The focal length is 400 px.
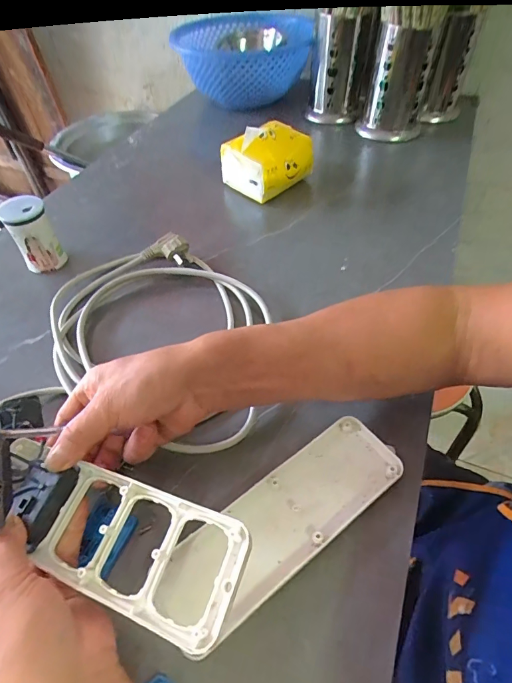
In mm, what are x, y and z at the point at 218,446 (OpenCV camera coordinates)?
(-32, 91, 345)

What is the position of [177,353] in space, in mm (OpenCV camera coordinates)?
(-56, 9, 283)

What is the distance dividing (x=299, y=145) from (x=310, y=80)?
27.0cm

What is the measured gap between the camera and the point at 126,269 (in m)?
0.479

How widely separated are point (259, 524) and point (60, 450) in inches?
6.09

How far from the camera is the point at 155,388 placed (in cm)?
27.4

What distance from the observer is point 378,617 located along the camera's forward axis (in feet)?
0.879

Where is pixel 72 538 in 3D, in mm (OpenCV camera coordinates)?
(-127, 136, 276)

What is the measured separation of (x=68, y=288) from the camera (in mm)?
442

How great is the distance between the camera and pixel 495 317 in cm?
28.0

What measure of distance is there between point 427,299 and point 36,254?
43.7 cm

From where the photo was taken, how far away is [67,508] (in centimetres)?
27.8

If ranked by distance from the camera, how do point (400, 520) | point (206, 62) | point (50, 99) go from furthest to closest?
point (50, 99) → point (206, 62) → point (400, 520)

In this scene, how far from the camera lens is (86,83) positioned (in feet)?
3.462

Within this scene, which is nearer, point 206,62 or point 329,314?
point 329,314

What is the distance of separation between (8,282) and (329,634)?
0.490 meters

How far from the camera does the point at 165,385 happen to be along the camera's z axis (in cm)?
27.5

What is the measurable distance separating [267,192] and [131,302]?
255mm

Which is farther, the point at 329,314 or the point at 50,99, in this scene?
the point at 50,99

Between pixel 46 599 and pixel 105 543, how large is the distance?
45 millimetres

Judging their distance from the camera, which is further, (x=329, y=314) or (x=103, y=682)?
(x=329, y=314)

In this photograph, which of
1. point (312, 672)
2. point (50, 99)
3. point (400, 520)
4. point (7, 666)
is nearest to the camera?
point (7, 666)

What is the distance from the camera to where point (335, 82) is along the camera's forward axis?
70.9cm
